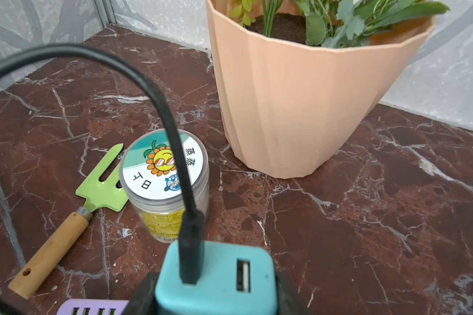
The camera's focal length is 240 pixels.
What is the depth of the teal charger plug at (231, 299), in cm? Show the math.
Physical span ≈ 3.8 cm
Opposite edges: (156, 299), (276, 299)
Span in the image = 276 − 156 = 120 px
Distance = focal length × physical span ÷ span in the image = 240 × 3.8 ÷ 120 = 7.6 cm
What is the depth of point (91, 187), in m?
0.308
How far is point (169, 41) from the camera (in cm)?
56.1
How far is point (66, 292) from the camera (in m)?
0.241
